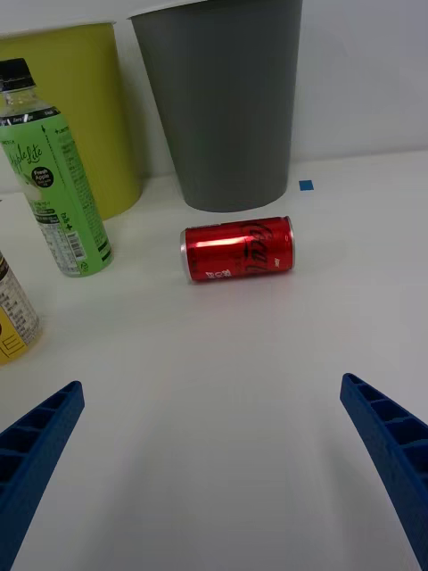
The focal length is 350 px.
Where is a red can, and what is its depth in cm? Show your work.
Pixel: (267, 244)
Endpoints: (181, 255), (293, 242)
Apparent span = √((293 - 181)² + (255 - 242)²) = 113 px
Physical span ≈ 10.3 cm
Distance = focal length · physical span / apparent span = 350 · 10.3 / 113 = 31.9 cm
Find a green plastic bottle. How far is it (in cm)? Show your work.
Pixel: (39, 145)
Endpoints: (19, 180), (78, 153)
Apparent span = √((78 - 19)² + (180 - 153)²) = 65 px
Physical span ≈ 6.1 cm
Distance = focal length · physical span / apparent span = 350 · 6.1 / 65 = 32.8 cm
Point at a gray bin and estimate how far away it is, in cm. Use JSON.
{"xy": [223, 92], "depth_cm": 38.0}
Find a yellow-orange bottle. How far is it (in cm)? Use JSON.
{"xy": [18, 324], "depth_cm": 29.0}
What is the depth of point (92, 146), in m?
0.444
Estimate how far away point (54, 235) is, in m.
0.357
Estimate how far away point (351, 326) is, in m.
0.279
